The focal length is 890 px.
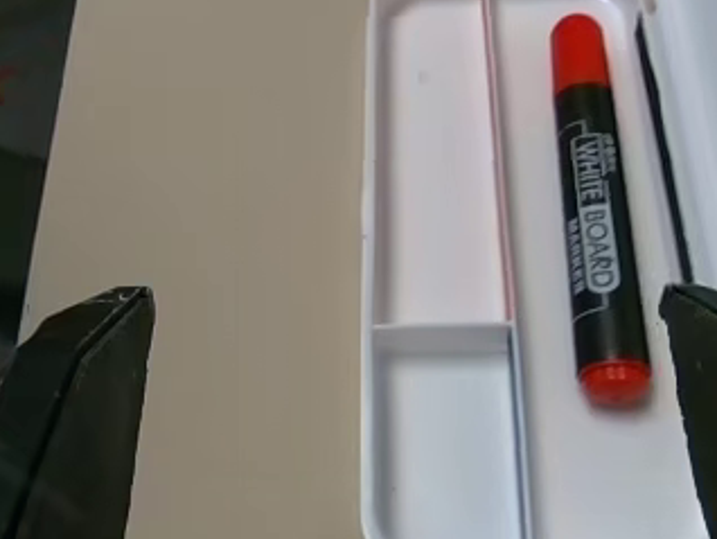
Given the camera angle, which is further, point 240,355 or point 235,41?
point 235,41

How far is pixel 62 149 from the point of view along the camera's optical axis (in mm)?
279

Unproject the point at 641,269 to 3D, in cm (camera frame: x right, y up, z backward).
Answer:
(7.4, 0.0, -23.3)

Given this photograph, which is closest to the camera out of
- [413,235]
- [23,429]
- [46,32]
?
[23,429]

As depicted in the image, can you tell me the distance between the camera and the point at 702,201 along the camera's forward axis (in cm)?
23.4

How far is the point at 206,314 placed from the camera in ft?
0.805

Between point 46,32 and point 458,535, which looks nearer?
point 458,535

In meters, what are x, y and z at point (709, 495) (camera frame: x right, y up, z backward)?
(0.041, -0.027, -0.105)

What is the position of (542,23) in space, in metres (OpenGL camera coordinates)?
(0.058, 0.078, -0.283)

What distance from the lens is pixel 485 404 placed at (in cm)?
22.2

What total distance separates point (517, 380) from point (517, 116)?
0.285 ft

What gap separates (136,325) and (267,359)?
0.125 metres

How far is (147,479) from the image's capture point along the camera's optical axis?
0.223 m

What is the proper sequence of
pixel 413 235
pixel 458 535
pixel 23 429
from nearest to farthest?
pixel 23 429 → pixel 458 535 → pixel 413 235

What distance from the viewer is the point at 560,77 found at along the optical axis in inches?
10.25

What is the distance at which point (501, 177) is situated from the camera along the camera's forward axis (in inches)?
9.93

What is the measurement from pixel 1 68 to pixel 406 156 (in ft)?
3.809

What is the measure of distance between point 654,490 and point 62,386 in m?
0.157

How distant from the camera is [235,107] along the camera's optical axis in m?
0.281

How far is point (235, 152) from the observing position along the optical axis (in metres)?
0.272

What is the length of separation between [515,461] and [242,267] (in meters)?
0.093

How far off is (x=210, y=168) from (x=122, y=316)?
6.55 inches
